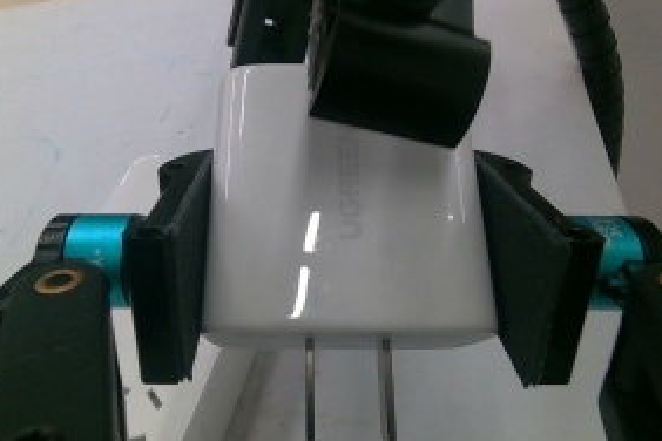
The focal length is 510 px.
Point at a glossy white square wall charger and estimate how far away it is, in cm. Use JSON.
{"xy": [346, 259], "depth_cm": 9.0}
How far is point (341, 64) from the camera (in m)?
0.09
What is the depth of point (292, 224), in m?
0.09
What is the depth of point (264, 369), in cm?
20.0
